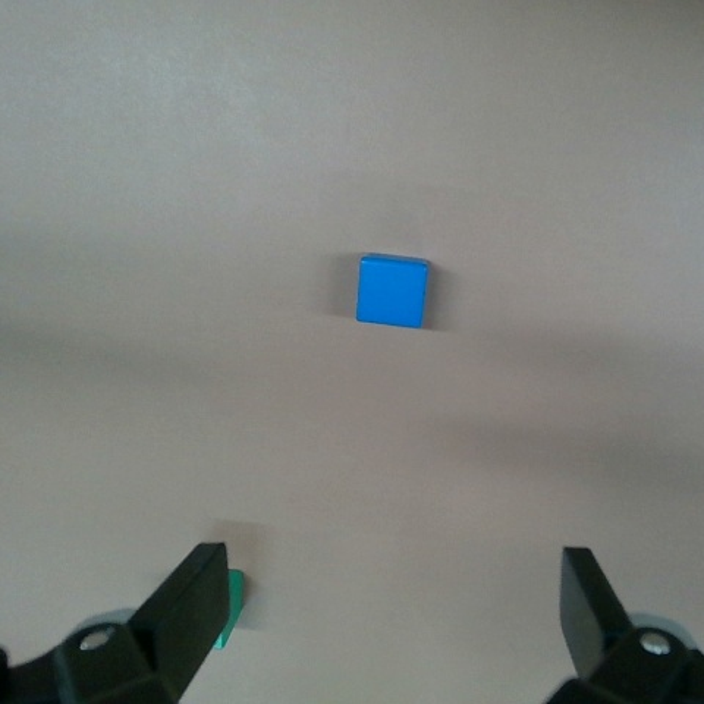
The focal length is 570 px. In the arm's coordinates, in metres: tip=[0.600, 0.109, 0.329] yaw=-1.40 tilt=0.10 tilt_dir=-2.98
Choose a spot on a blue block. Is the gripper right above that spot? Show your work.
Blue block: at (393, 282)
Where the gripper would land: (421, 339)
Offset right in the picture ≈ -0.019 m
Offset up in the picture ≈ 0.054 m
Picture right, in the arm's axes = (cos(yaw), sin(yaw)) = (cos(-1.40), sin(-1.40)) = (0.170, -0.985)
Picture up, in the arm's axes = (-sin(yaw), cos(yaw)) = (0.985, 0.170)
Move = offset right * picture right + offset up * picture up = -0.019 * (0.170, -0.985) + 0.054 * (0.985, 0.170) = (0.050, 0.028) m
Target = tip + move = (0.600, 0.109) + (0.050, 0.028) = (0.650, 0.137) m
Distance to move = sqrt(0.050^2 + 0.028^2) = 0.057 m
Lined up (within 0.02 m)? 0.057 >= 0.02, so no
